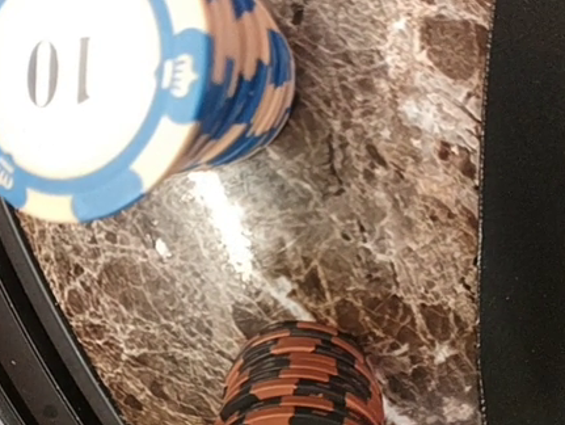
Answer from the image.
<question>Depth estimate for the spot at pixel (x=80, y=227), please. Measure in centimeters.</question>
<answer>Looks like 11.6 centimeters.</answer>
<question>Depth to the spot at pixel (x=253, y=299), please. Measure in centimeters.</question>
<answer>Roughly 11.3 centimeters.</answer>
<question>Tell me the distance from the viewpoint to the spot at pixel (x=555, y=221). Measure in centimeters.</question>
<answer>9.6 centimeters from the camera.</answer>
<question>Depth estimate for the spot at pixel (x=435, y=289), please. Measure in centimeters.</question>
<answer>10.6 centimeters, roughly.</answer>
<question>Tell me the distance from the camera to the spot at pixel (x=404, y=181). Measure in centimeters.</question>
<answer>It's about 10.2 centimeters away.</answer>
<question>So is the spot at pixel (x=206, y=391) further from the camera than 30 centimeters, would you say?</question>
<answer>no</answer>
